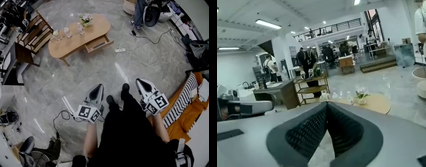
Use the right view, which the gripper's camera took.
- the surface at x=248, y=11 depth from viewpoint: 186 centimetres
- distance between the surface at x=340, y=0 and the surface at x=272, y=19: 264 centimetres
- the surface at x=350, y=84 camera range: 299 centimetres
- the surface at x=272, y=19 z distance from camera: 281 centimetres
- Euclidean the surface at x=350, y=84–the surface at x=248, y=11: 383 centimetres
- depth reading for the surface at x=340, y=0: 243 centimetres
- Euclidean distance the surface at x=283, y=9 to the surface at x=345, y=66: 317 centimetres
